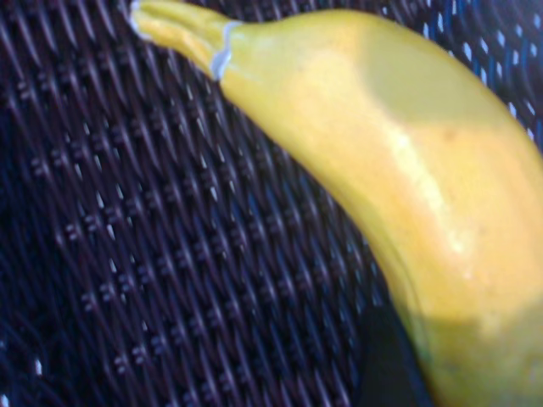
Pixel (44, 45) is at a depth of 16 cm.
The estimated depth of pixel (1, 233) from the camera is 16 cm.
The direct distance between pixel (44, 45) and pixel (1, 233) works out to 7 cm.
